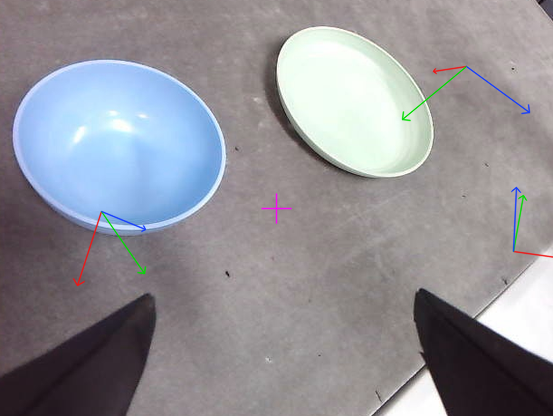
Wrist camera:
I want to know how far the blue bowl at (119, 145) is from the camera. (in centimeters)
33.0
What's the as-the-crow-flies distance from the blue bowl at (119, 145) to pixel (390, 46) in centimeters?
41.2
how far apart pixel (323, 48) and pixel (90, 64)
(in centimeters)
28.2
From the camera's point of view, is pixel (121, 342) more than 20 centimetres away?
no
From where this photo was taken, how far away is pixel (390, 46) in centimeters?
57.2
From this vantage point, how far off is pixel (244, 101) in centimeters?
41.8
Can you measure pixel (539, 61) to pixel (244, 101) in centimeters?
63.7
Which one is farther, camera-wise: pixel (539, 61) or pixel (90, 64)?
pixel (539, 61)
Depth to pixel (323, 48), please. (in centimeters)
48.8
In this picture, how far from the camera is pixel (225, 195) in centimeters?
36.3
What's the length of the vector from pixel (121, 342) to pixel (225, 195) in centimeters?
26.4
